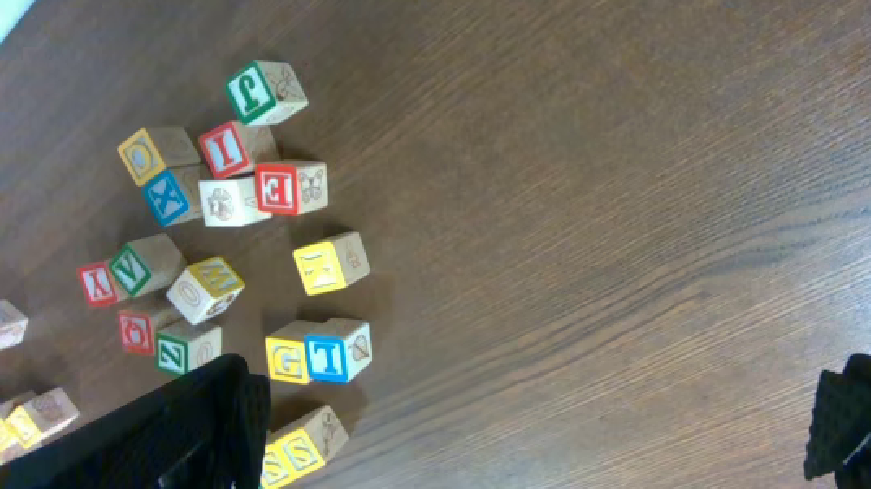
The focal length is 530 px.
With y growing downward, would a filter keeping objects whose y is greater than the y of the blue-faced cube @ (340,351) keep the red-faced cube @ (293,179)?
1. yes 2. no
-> 2. no
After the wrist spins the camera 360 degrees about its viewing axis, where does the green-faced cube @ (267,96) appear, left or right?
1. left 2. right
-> 1. left
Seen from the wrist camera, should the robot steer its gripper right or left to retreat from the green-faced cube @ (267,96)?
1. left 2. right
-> 2. right
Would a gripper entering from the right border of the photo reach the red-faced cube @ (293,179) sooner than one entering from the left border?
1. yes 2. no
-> 2. no
